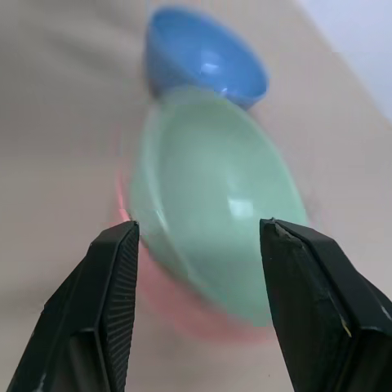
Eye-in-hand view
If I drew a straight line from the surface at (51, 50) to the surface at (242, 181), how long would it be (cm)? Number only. 19.9
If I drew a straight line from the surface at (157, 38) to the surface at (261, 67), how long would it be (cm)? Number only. 12.1
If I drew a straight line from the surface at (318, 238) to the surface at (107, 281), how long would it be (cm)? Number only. 5.0
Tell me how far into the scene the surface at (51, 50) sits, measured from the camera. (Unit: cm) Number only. 26.9
